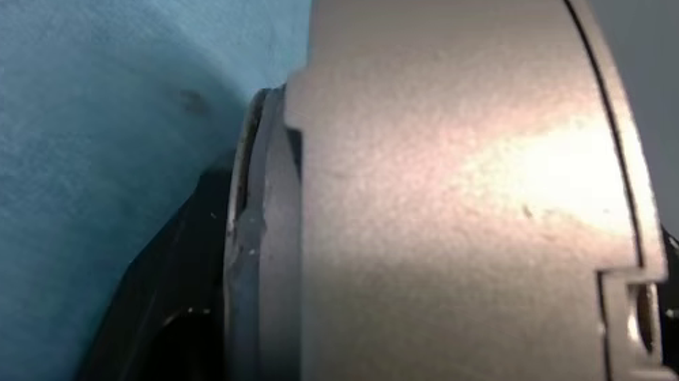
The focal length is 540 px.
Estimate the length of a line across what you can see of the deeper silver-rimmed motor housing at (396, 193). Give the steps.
True span ≈ 5.1 cm
Edges: (230, 193), (652, 193)
Span in the image = 652 - 230 = 422 px
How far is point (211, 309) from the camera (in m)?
0.061
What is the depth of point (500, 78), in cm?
6.4
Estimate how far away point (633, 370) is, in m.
0.056
